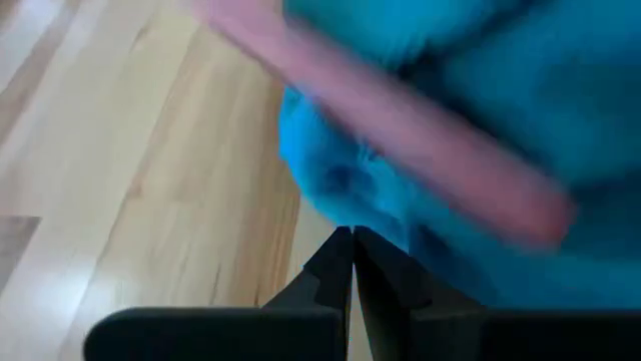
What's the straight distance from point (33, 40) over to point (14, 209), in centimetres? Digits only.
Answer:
15.9
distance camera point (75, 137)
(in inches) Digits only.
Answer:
7.6
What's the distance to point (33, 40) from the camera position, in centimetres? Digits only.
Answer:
25.3
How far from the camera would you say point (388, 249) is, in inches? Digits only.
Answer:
3.4
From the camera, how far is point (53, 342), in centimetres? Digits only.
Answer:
13.8
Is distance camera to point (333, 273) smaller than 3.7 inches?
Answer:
yes
